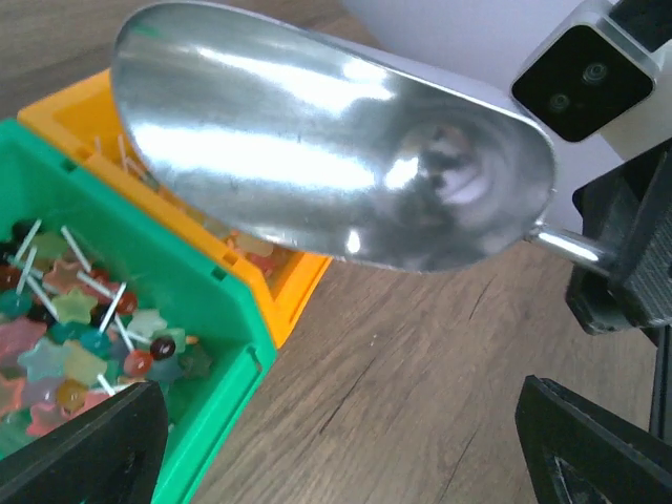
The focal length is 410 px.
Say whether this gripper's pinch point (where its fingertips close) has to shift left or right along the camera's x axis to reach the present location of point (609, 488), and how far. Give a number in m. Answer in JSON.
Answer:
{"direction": "right", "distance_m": 0.042}

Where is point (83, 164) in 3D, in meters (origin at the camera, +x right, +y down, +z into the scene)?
(-0.127, -0.045, 0.202)

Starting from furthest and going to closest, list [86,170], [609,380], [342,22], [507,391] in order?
[342,22]
[609,380]
[507,391]
[86,170]

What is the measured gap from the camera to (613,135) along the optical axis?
18.2 cm

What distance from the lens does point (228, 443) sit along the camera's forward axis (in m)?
0.249

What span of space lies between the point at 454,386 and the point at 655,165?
244 millimetres

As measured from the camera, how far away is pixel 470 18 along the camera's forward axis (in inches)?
20.31

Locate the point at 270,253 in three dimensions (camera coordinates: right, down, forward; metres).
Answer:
(-0.053, -0.002, 0.310)

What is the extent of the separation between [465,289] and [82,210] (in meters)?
0.336

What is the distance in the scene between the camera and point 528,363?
412 millimetres

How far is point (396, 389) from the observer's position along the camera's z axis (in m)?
0.324

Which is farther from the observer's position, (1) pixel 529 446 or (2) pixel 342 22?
(2) pixel 342 22

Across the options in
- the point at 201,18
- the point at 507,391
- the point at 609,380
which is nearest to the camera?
the point at 201,18

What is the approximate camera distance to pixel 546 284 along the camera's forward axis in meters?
0.488

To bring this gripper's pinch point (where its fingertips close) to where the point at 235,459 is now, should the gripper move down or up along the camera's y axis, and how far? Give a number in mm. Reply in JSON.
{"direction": "down", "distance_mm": 89}

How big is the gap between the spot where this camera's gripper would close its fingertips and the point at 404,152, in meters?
0.065

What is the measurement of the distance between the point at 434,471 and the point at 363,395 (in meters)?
0.079

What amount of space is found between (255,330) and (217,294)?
0.032m

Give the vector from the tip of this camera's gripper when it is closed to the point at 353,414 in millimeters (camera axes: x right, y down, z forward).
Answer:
(9, 80, 202)

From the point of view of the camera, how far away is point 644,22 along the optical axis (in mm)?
149

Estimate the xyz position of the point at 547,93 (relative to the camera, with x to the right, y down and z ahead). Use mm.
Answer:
(90, -70, 177)

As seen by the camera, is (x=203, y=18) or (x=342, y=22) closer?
(x=203, y=18)

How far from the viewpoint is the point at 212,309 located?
0.742 feet

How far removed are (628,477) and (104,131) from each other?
0.294m

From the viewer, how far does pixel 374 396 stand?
12.28 inches

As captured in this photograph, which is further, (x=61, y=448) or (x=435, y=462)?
(x=435, y=462)

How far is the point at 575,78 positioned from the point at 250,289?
0.177 m
